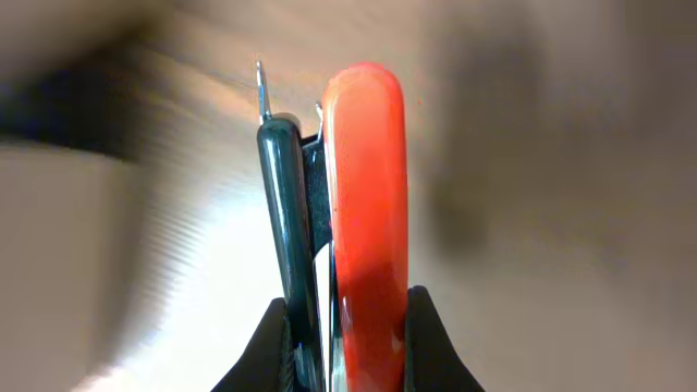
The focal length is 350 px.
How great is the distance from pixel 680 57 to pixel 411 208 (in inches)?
5.50

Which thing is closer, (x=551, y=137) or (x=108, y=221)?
(x=551, y=137)

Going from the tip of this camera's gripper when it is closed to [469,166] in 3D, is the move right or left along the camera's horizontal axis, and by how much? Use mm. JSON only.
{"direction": "right", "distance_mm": 63}

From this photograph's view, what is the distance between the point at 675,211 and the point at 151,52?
0.936ft

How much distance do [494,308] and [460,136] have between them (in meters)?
0.089

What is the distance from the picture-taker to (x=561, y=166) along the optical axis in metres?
0.170

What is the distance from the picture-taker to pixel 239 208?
0.655 ft

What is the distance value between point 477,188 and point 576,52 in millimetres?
79

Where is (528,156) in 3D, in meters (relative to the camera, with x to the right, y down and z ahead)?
(0.090, -0.019, 0.173)

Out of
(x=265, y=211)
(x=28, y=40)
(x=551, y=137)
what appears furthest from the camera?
(x=28, y=40)

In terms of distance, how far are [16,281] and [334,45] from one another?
248 mm

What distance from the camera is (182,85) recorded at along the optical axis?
0.667 ft

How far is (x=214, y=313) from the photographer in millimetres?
204

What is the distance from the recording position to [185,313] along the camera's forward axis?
8.16 inches

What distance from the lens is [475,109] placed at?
17.6cm

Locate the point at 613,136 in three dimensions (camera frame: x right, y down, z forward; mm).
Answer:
(127, -27, 166)

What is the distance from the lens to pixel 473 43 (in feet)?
0.575

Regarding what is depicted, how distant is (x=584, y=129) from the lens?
0.168 m

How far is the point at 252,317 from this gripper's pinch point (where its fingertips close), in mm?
123

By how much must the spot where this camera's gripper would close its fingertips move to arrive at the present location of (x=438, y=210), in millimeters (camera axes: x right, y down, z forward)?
(48, -27, 86)

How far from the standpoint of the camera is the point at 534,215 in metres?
0.173

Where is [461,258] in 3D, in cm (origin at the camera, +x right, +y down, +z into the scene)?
(5.9, 3.3, 18.0)

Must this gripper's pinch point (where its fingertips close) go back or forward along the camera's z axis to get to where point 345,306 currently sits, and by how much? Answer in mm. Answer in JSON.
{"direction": "back", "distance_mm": 20}

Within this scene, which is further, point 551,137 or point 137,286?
point 137,286

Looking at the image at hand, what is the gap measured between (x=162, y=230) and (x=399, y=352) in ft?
0.590

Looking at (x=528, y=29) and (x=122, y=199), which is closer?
(x=528, y=29)

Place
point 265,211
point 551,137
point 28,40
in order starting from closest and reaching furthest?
point 551,137
point 265,211
point 28,40
